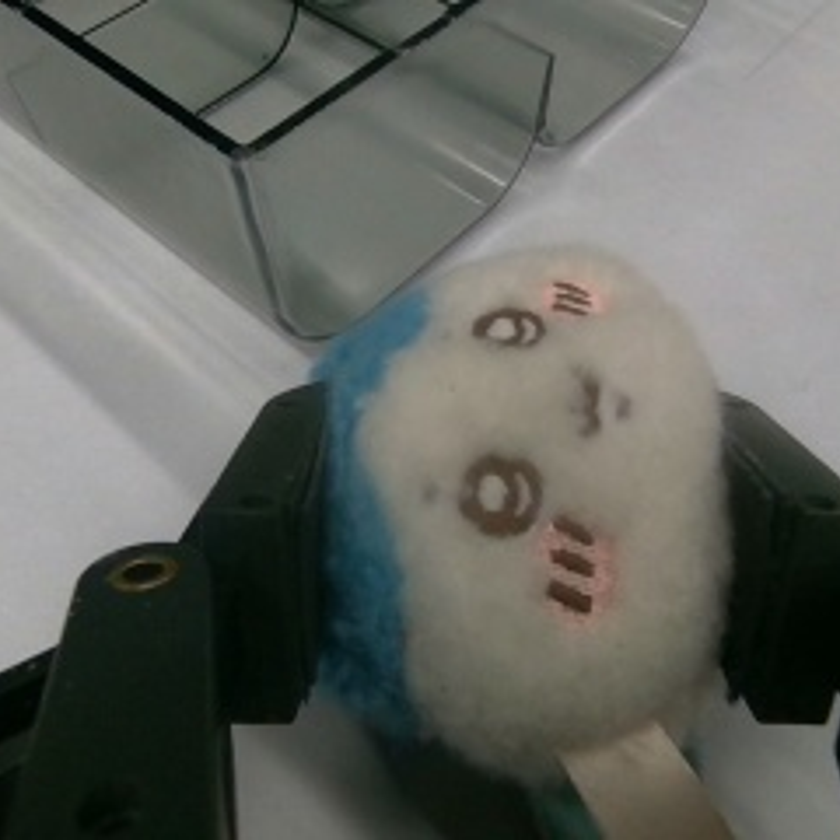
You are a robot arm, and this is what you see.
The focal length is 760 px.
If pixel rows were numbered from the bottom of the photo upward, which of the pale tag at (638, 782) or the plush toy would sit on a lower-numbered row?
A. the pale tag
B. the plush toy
A. the pale tag
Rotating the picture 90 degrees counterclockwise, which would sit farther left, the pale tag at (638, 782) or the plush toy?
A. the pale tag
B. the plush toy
B. the plush toy
